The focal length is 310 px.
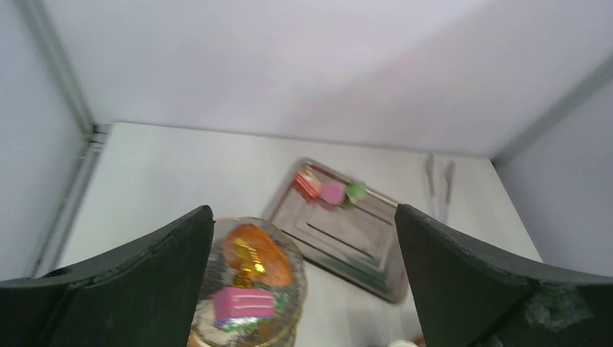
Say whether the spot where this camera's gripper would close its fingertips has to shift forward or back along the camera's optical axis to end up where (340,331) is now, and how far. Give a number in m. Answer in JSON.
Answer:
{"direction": "forward", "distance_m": 0.448}

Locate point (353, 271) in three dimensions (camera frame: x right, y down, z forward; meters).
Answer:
(0.098, 0.211, 0.675)

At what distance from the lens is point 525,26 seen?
2.093 feet

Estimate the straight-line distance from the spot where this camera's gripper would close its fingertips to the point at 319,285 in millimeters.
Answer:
535

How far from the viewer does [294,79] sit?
2.284 feet

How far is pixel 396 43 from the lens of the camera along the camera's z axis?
0.65 m

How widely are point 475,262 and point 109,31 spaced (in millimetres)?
705

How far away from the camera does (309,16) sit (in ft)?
1.92

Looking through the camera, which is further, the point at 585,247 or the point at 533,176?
the point at 533,176

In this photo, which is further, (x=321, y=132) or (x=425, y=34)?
(x=321, y=132)

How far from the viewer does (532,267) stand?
76 mm

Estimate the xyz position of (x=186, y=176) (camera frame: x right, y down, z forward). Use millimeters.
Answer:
(-281, 3, 714)

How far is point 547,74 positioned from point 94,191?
1071 millimetres

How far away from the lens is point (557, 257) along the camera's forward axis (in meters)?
0.84

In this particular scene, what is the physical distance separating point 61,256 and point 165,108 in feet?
1.21

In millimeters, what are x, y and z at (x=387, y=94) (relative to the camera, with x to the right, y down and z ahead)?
(193, -196, 756)

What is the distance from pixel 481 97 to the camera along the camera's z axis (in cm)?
79.1

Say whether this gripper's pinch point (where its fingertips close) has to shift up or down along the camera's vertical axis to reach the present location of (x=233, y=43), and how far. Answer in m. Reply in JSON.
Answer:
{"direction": "up", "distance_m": 0.278}

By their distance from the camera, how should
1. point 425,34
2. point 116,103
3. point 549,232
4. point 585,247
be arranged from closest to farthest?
point 425,34 < point 116,103 < point 585,247 < point 549,232

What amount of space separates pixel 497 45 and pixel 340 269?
1.952ft

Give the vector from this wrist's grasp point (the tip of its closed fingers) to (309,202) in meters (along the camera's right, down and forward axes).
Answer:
(0.005, 0.050, 0.602)

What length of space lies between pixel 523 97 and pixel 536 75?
68mm

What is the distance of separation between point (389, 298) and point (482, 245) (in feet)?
2.04

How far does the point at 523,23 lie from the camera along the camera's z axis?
2.078 feet

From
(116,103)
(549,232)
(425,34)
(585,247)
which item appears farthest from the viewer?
(549,232)

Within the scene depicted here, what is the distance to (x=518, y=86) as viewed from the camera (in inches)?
30.37

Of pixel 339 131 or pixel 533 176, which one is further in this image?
pixel 533 176
